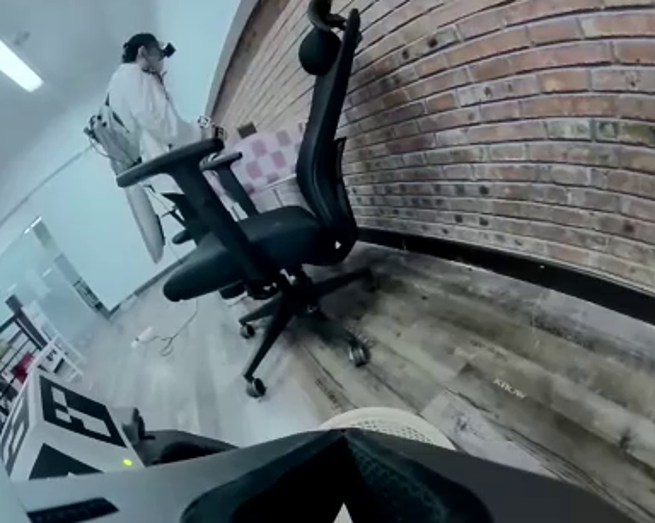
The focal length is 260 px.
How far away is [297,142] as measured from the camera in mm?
1283

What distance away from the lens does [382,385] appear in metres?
0.65

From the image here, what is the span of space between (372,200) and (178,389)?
4.342 ft

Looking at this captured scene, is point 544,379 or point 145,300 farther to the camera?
point 145,300

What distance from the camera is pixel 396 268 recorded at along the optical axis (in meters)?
1.14

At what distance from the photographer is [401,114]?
86.0cm

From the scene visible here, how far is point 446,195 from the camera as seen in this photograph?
88.8 cm

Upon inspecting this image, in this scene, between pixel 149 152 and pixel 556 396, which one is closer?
pixel 556 396

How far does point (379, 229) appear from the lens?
1.36m

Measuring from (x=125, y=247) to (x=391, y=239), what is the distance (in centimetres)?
355.2

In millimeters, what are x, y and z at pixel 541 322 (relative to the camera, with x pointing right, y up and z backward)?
(610, -155, -579)

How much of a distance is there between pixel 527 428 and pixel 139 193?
173.6 centimetres

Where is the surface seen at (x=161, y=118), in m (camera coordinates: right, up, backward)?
(-0.773, 0.690, -1.053)

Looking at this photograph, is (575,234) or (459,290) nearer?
(575,234)

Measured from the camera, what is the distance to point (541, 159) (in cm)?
54.0

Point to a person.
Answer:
(145,101)

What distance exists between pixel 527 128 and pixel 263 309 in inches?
43.71

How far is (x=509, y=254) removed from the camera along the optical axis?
2.496 feet
